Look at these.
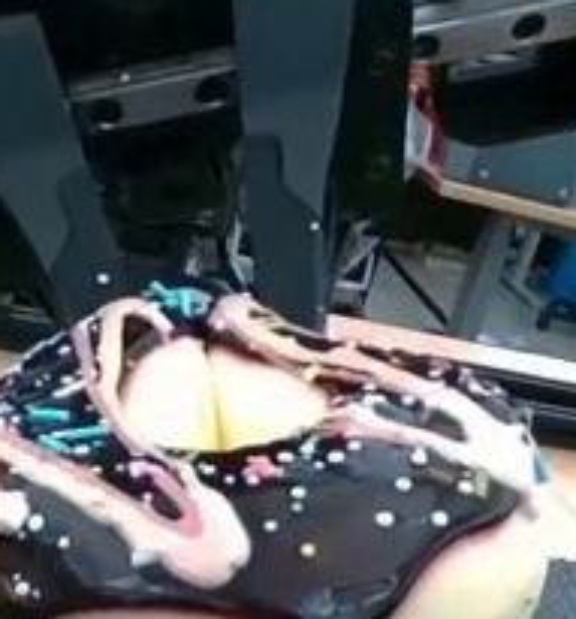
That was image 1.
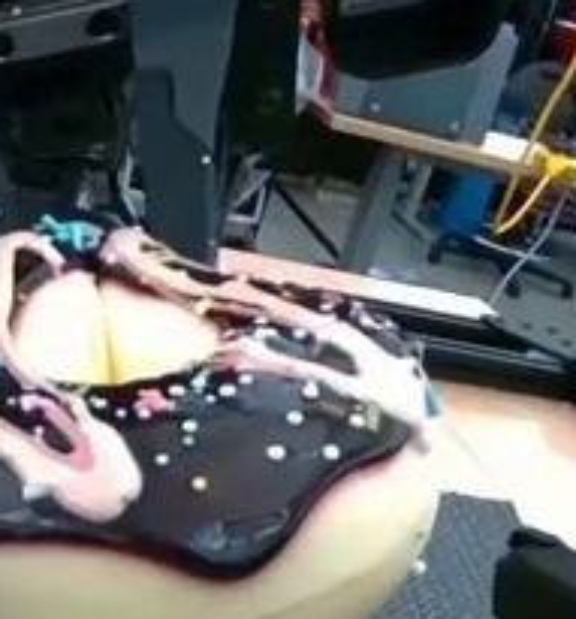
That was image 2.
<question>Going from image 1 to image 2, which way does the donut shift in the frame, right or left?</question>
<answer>left</answer>
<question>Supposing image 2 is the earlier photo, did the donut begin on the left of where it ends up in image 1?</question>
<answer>yes</answer>
